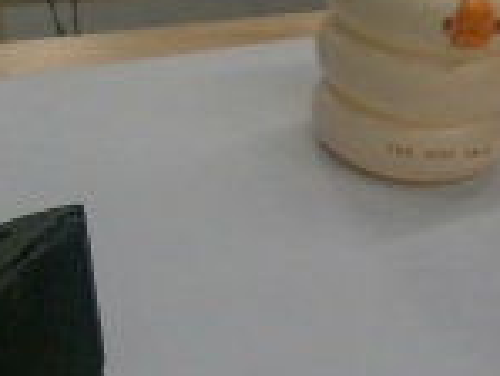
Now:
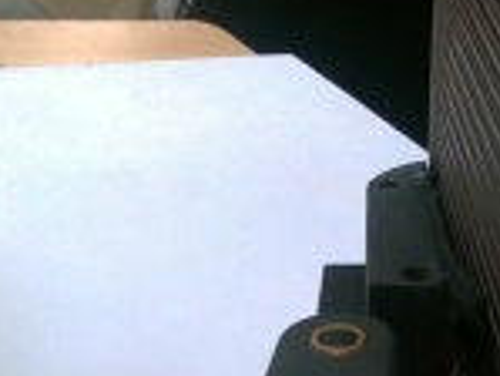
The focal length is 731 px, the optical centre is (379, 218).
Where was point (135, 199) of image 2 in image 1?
out of view
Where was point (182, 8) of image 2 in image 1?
hidden
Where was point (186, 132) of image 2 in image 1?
out of view
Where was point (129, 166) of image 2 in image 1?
out of view
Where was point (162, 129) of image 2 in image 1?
out of view
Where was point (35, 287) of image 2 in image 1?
out of view
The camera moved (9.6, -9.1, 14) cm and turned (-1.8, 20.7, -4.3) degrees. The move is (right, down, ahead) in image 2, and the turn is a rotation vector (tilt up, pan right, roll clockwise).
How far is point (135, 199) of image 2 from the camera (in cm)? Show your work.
In image 1: out of view, so can't triangulate
Depth by eye ≈ 37.8 cm
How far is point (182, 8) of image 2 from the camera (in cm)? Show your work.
In image 1: hidden, so can't triangulate
Depth by eye ≈ 190.8 cm
